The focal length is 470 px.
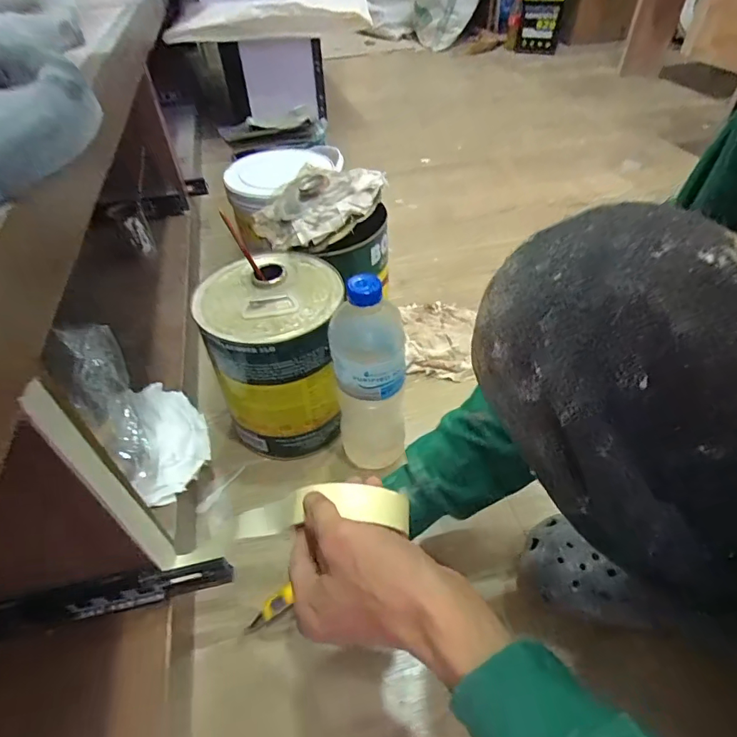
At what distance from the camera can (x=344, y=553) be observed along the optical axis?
26.2 cm

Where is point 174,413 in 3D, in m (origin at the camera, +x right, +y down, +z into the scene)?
(-0.230, 0.054, 0.556)

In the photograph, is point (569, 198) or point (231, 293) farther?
point (569, 198)

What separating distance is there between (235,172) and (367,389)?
457 millimetres

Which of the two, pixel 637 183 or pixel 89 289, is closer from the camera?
pixel 89 289

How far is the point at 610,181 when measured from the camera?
1537 millimetres

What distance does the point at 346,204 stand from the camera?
1.845ft

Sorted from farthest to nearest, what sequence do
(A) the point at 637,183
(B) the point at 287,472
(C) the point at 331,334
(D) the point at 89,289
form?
(A) the point at 637,183
(D) the point at 89,289
(B) the point at 287,472
(C) the point at 331,334

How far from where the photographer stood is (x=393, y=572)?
9.86 inches

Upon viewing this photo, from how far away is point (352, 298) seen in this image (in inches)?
16.84

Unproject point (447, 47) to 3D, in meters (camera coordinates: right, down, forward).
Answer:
(0.392, -1.587, 2.323)

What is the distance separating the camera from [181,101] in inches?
55.97

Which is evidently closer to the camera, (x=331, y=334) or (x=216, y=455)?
(x=331, y=334)

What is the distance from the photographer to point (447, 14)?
7.304 feet

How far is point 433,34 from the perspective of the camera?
2336 mm

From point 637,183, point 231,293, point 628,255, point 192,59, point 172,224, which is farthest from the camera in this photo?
point 637,183

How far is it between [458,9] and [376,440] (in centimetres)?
248.8

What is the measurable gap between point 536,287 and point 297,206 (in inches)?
18.54

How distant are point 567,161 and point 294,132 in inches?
48.62

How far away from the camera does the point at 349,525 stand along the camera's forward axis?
27.5 centimetres

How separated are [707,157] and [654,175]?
1435 mm

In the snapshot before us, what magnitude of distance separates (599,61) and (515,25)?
0.417 meters

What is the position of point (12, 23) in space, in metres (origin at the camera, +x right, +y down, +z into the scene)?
(-0.337, -0.327, 0.444)
